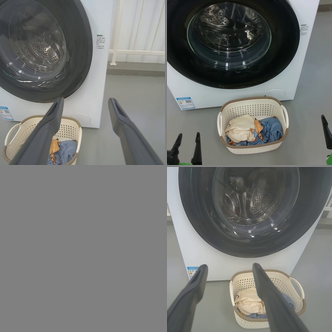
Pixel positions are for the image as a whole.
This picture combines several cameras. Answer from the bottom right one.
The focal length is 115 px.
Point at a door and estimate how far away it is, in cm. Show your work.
Pixel: (196, 219)
Edge pixels: (185, 212), (320, 212)
Size in pixels = 320 - 185 = 135 px
True size ≈ 45.1 cm
Depth = focal length * true size / size in pixels = 115 * 45.1 / 135 = 38.4 cm
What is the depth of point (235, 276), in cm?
49.9
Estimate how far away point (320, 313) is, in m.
0.51
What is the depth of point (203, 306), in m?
0.51
